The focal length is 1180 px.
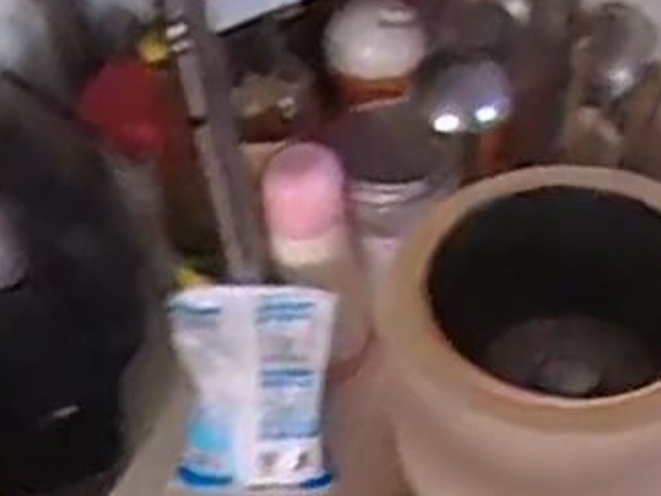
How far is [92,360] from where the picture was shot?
795 millimetres

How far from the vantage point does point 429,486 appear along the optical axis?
0.671 metres

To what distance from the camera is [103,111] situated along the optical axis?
83.3 centimetres

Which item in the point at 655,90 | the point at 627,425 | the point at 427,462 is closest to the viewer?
the point at 627,425

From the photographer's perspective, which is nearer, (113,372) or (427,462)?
(427,462)

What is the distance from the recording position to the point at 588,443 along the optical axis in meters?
0.595

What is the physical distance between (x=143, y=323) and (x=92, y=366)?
0.142ft

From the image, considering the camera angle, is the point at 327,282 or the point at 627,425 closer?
the point at 627,425

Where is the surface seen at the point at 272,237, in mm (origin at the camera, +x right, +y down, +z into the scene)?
(-36, -6, 759)

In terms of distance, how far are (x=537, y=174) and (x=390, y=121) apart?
0.147 metres

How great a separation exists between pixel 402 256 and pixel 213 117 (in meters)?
0.141

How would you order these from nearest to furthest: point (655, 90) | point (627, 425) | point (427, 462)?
point (627, 425) → point (427, 462) → point (655, 90)

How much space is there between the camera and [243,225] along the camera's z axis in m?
0.735

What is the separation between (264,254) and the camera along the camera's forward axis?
2.491 feet

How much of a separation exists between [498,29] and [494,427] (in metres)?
0.285

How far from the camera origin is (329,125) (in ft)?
2.717

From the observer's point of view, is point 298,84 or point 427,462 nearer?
point 427,462

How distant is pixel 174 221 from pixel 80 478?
0.596ft

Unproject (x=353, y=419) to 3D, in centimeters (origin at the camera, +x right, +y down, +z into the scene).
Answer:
(1.8, 12.4, 85.3)

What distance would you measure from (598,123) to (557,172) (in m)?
0.068

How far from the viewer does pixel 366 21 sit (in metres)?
0.813

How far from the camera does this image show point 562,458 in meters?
0.603

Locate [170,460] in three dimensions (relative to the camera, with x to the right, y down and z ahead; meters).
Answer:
(-0.107, 0.144, 0.816)
